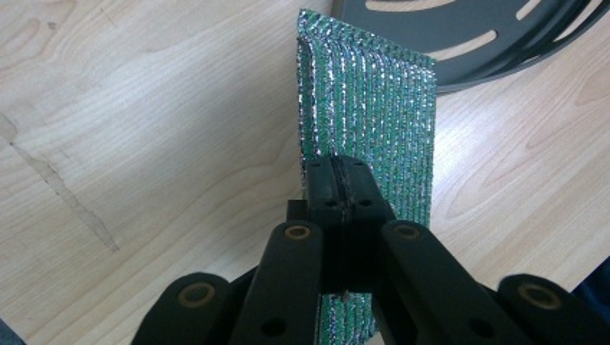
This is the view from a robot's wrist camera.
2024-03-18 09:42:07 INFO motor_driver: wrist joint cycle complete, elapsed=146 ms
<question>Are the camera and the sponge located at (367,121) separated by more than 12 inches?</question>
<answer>no</answer>
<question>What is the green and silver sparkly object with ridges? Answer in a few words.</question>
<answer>A scouring sponge</answer>
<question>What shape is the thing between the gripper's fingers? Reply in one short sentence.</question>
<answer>It is roughly rectangular and flat.</answer>
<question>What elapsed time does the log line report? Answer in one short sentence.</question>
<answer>The log line reports an elapsed time of 146 ms.</answer>
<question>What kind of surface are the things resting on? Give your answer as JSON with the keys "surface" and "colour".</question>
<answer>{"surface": "wood-grain surface", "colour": "light brown"}</answer>
